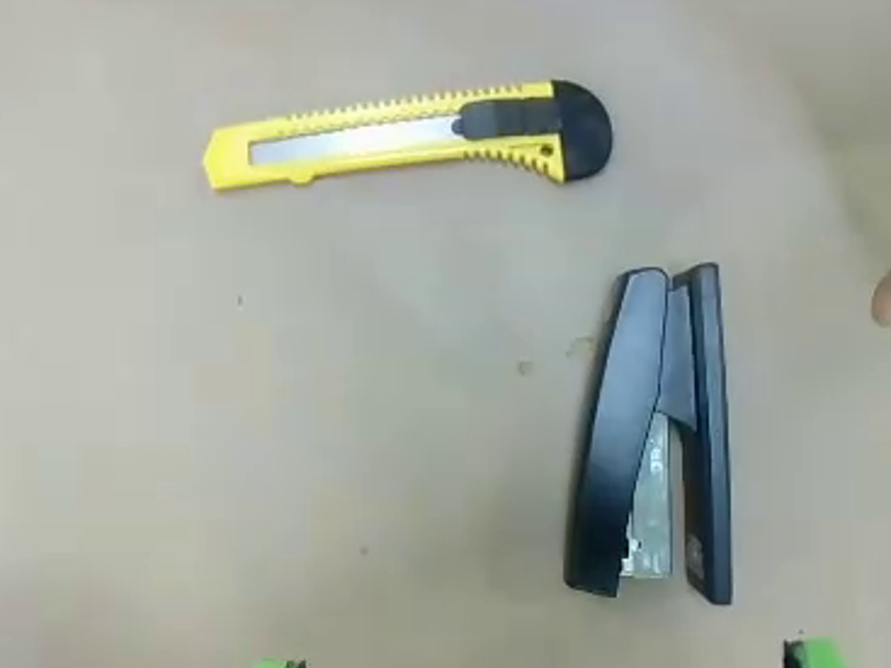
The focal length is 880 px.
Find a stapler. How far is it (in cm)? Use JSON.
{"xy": [664, 353], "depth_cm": 29.6}
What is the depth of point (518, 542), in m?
0.32
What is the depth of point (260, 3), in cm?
30.0
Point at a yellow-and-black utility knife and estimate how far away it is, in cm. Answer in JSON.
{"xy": [549, 129], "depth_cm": 30.1}
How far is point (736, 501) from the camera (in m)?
0.33
